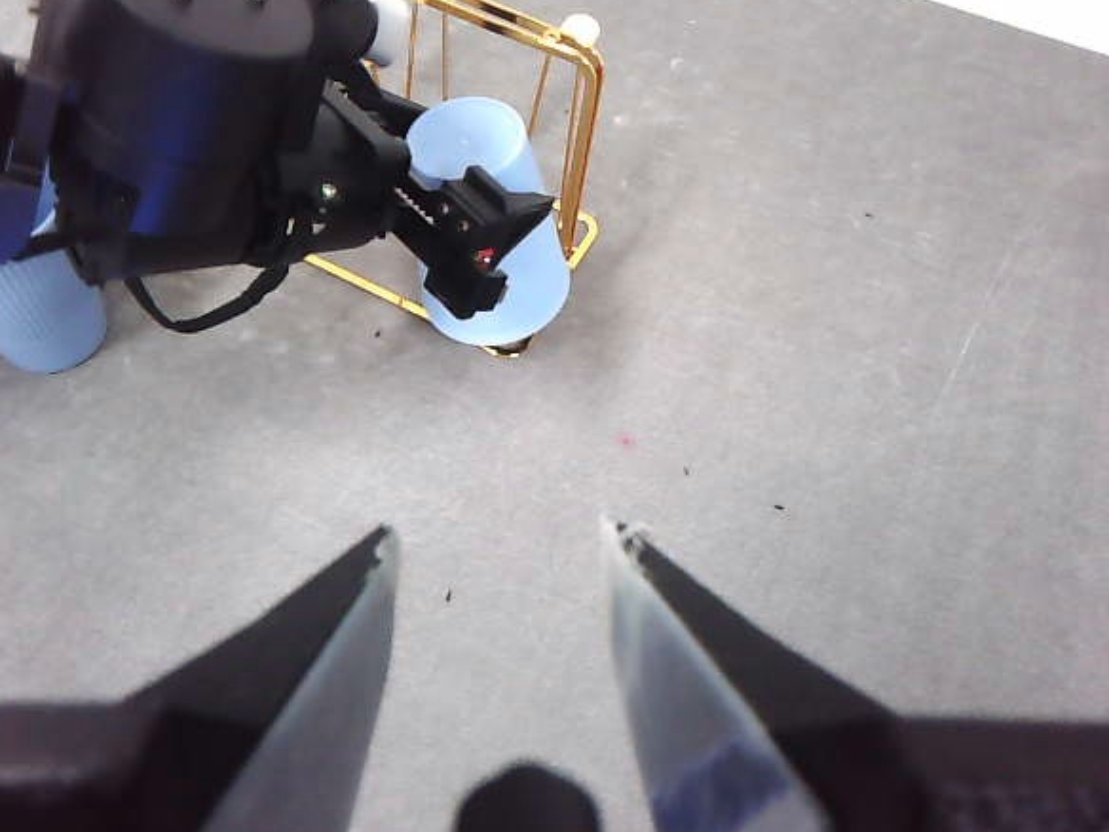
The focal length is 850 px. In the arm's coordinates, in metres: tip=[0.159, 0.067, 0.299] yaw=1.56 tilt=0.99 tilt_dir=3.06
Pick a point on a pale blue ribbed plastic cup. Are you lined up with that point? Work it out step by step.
Pale blue ribbed plastic cup: pixel (466, 132)
Where the gripper would land if lowered vertically: (437, 824)
Offset right in the image ≈ -0.009 m (measured in the arm's xy plane; from this camera angle, the point appears right of the landing spot)
Offset up in the image ≈ 0.259 m
Image right, in the arm's axes = (cos(yaw), sin(yaw)) = (cos(1.56), sin(1.56)) = (0.011, 1.000)
Image up, in the arm's axes = (-sin(yaw), cos(yaw)) = (-1.000, 0.011)
Move = offset right * image right + offset up * image up = -0.009 * (0.011, 1.000) + 0.259 * (-1.000, 0.011) = (-0.259, -0.006) m
New position = tip + move = (0.159, 0.067) + (-0.259, -0.006) = (-0.100, 0.061) m
Distance to move = sqrt((-0.259)^2 + (-0.006)^2) = 0.259 m
Lined up (within 0.02 m)? 0.259 >= 0.02, so no
